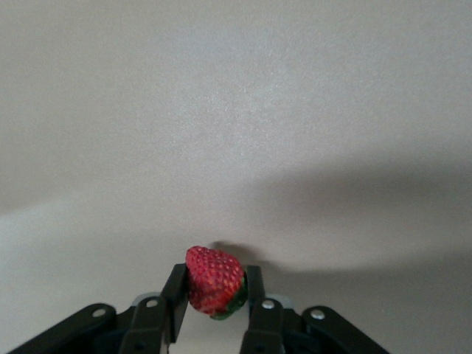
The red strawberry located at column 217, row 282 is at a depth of 13.2 centimetres.
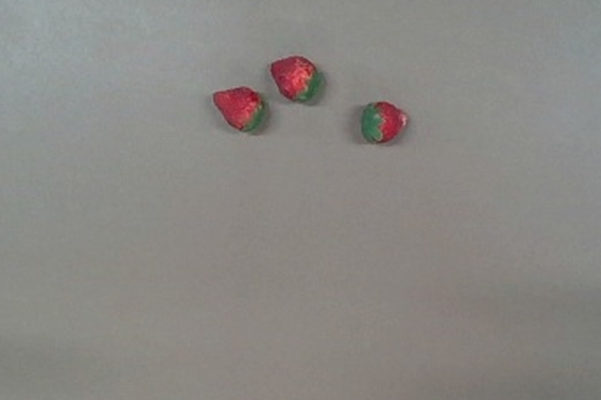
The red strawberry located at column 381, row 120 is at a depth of 51.0 centimetres.
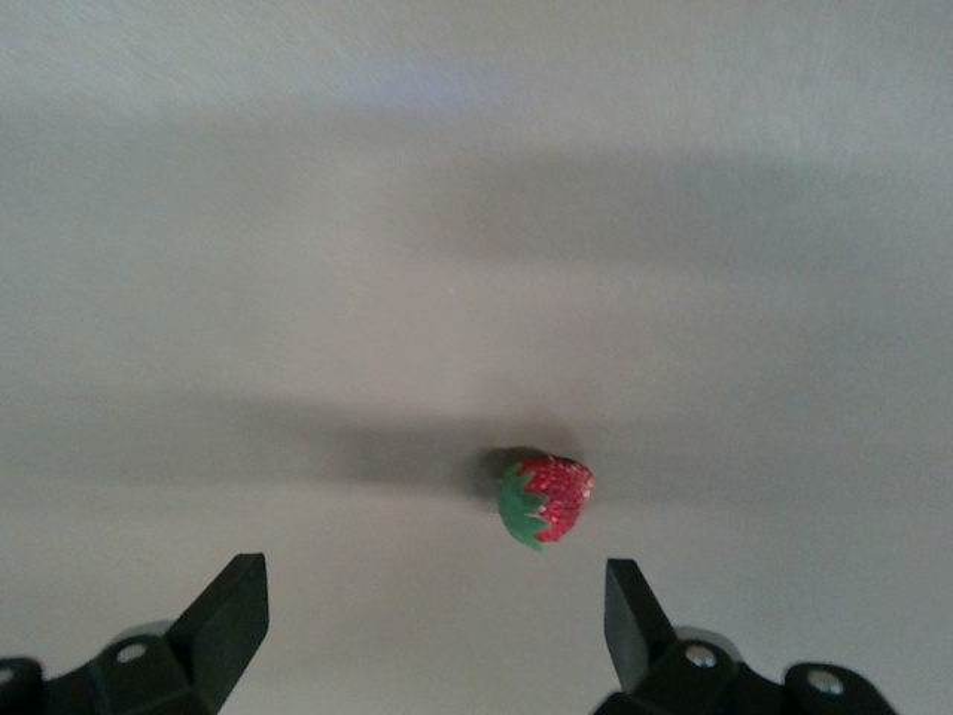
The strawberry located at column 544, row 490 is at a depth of 19.8 centimetres.
